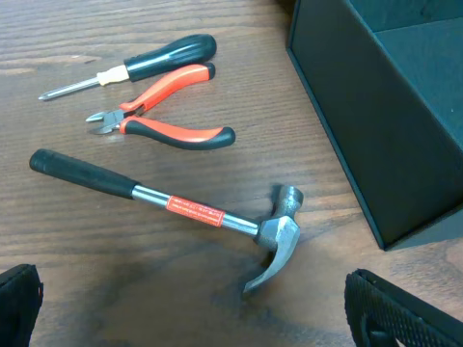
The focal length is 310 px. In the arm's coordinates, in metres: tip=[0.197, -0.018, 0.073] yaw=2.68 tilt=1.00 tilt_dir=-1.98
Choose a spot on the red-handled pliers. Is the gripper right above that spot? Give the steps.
Red-handled pliers: at (186, 139)
Going straight down, the gripper lands at: (204, 316)
Error right in the picture ≈ -0.011 m
Error up in the picture ≈ 0.110 m
Picture right, in the arm's axes = (cos(yaw), sin(yaw)) = (cos(2.68), sin(2.68)) = (-0.895, 0.445)
Picture up, in the arm's axes = (-sin(yaw), cos(yaw)) = (-0.445, -0.895)
Move = error right × picture right + error up × picture up = -0.011 × (-0.895, 0.445) + 0.110 × (-0.445, -0.895) = (-0.039, -0.103) m
Target = tip + move = (0.197, -0.018) + (-0.039, -0.103) = (0.158, -0.121) m
Distance to move = √((-0.039)² + (-0.103)²) = 0.110 m
Lined up (within 0.02 m)? 0.110 ≥ 0.02, so no
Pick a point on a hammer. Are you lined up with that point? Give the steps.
Hammer: at (274, 231)
Going straight down, the gripper lands at: (204, 316)
Error right in the picture ≈ 0.039 m
Error up in the picture ≈ 0.042 m
Picture right, in the arm's axes = (cos(yaw), sin(yaw)) = (cos(2.68), sin(2.68)) = (-0.895, 0.445)
Picture up, in the arm's axes = (-sin(yaw), cos(yaw)) = (-0.445, -0.895)
Move = error right × picture right + error up × picture up = 0.039 × (-0.895, 0.445) + 0.042 × (-0.445, -0.895) = (-0.054, -0.020) m
Target = tip + move = (0.197, -0.018) + (-0.054, -0.020) = (0.143, -0.038) m
Distance to move = √((-0.054)² + (-0.020)²) = 0.058 m
Lined up (within 0.02 m)? 0.058 ≥ 0.02, so no
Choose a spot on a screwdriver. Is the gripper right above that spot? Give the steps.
Screwdriver: at (190, 49)
Going straight down, the gripper lands at: (204, 316)
Error right in the picture ≈ -0.009 m
Error up in the picture ≈ 0.194 m
Picture right, in the arm's axes = (cos(yaw), sin(yaw)) = (cos(2.68), sin(2.68)) = (-0.895, 0.445)
Picture up, in the arm's axes = (-sin(yaw), cos(yaw)) = (-0.445, -0.895)
Move = error right × picture right + error up × picture up = -0.009 × (-0.895, 0.445) + 0.194 × (-0.445, -0.895) = (-0.078, -0.178) m
Target = tip + move = (0.197, -0.018) + (-0.078, -0.178) = (0.119, -0.196) m
Distance to move = √((-0.078)² + (-0.178)²) = 0.194 m
Lined up (within 0.02 m)? 0.194 ≥ 0.02, so no
